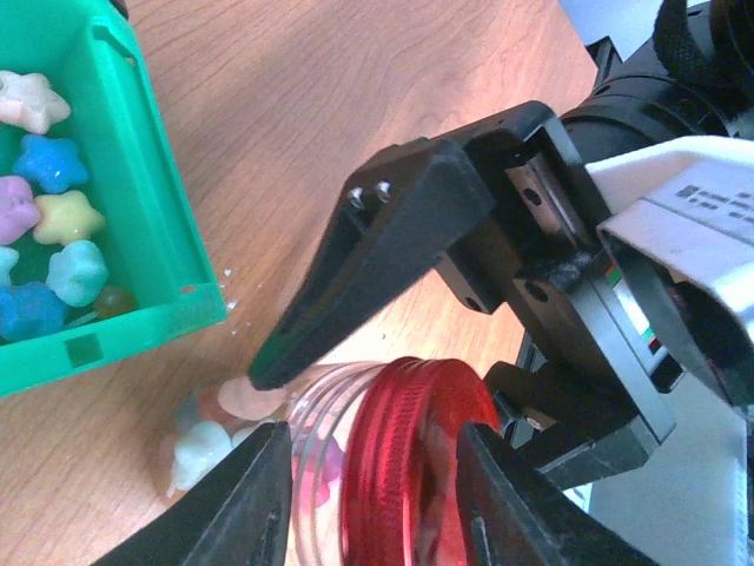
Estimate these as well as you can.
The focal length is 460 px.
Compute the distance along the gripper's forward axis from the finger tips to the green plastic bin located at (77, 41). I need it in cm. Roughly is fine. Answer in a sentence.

To be level with the green plastic bin located at (77, 41), the gripper must still advance 11 cm.

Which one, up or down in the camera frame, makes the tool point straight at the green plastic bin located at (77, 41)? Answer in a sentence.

To aim directly at the green plastic bin located at (77, 41), the end effector must shift, in its own camera frame, up.

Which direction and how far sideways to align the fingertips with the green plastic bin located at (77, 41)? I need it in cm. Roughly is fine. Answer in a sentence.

The off-center distance of the green plastic bin located at (77, 41) from the gripper centerline is 10 cm to the left.

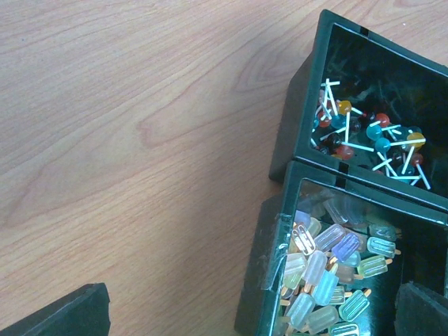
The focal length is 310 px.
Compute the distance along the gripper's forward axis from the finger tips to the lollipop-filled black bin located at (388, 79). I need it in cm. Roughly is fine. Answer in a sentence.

To be level with the lollipop-filled black bin located at (388, 79), the gripper must still advance 21 cm.

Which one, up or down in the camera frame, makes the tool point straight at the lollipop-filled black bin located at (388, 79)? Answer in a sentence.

To aim directly at the lollipop-filled black bin located at (388, 79), the end effector must shift, in its own camera frame, up.

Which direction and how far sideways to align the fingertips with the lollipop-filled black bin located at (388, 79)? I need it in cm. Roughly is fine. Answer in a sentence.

The off-center distance of the lollipop-filled black bin located at (388, 79) from the gripper centerline is 12 cm to the right.

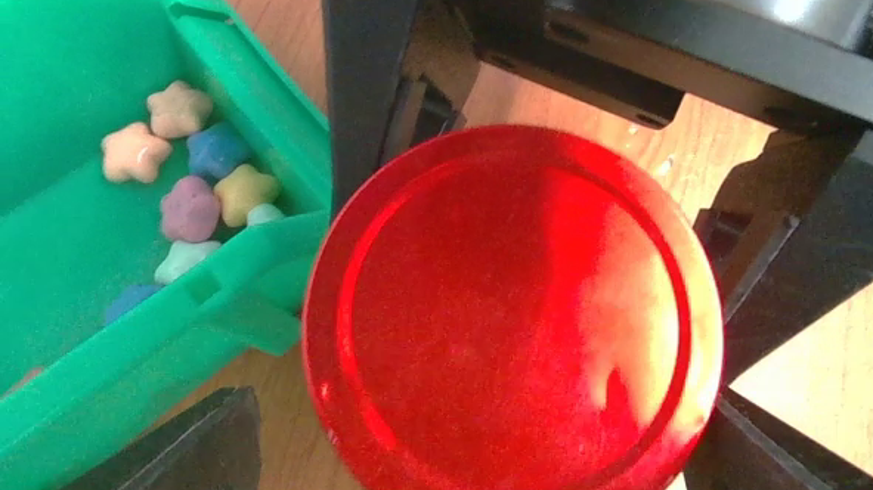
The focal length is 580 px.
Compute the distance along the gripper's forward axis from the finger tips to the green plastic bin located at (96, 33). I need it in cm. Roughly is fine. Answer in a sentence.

To be level with the green plastic bin located at (96, 33), the gripper must still advance 12 cm.

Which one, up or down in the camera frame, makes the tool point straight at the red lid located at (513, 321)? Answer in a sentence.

To aim directly at the red lid located at (513, 321), the end effector must shift, in its own camera frame, up.

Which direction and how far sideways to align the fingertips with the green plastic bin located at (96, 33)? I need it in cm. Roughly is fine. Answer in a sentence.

The off-center distance of the green plastic bin located at (96, 33) from the gripper centerline is 12 cm to the left.

